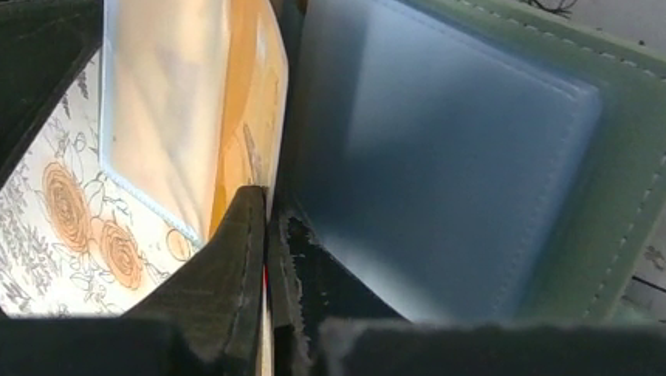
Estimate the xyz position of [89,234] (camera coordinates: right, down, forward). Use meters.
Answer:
(-0.096, 0.018, 0.260)

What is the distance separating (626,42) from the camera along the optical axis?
10.3cm

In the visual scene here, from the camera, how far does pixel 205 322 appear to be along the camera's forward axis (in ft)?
0.255

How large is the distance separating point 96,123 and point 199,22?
8.8cm

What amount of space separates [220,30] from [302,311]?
0.302 ft

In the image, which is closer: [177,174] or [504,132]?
[504,132]

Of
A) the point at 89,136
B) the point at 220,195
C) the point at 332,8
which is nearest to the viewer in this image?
the point at 332,8

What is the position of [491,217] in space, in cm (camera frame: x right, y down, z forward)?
(2.6, 0.5, 11.3)

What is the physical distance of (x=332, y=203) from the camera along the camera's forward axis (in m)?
0.139

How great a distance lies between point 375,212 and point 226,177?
4.7cm

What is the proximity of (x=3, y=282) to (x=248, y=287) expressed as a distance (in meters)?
0.315

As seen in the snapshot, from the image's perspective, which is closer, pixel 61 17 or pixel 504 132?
pixel 504 132

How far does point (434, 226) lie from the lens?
12.2 cm

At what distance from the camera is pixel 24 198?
0.297 m

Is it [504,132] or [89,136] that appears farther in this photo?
[89,136]

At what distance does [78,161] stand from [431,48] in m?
0.178

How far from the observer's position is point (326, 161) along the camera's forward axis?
13.7 centimetres

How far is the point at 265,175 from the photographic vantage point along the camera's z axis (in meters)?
0.138

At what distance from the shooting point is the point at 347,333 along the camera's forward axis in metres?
0.035

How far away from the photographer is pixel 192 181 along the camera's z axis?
0.582 ft

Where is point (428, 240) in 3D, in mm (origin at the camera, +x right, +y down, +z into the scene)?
(17, 9, 124)

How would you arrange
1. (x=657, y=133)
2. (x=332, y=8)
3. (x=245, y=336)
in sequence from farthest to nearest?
(x=332, y=8) > (x=657, y=133) > (x=245, y=336)
